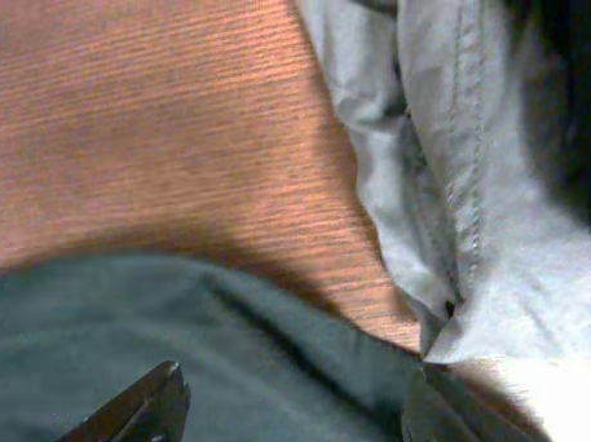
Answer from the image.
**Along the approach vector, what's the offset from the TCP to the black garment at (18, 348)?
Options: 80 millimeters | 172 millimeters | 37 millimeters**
80 millimeters

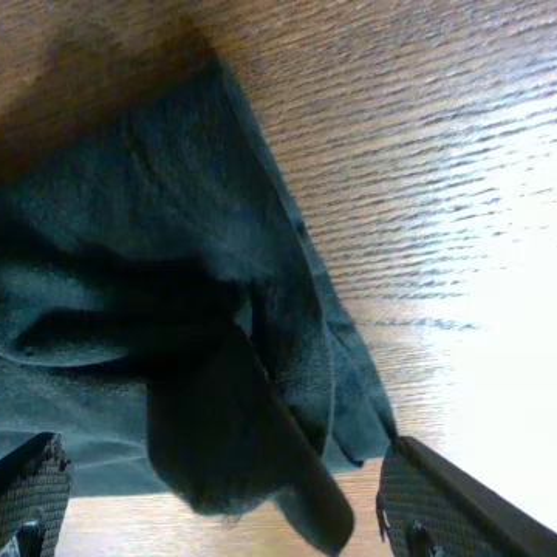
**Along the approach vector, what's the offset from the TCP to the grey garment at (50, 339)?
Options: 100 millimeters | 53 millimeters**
53 millimeters

